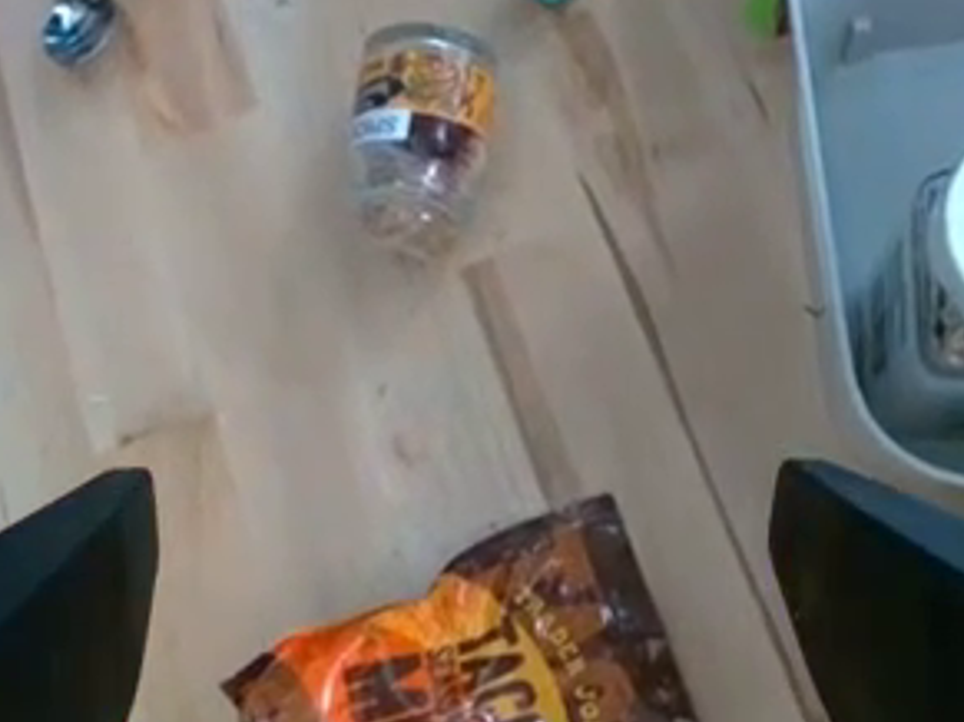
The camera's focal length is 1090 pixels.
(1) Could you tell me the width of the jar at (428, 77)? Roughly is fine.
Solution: 0.04 m
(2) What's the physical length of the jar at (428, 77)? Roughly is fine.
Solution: 0.06 m
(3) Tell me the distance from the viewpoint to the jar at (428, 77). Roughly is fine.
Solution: 0.30 m
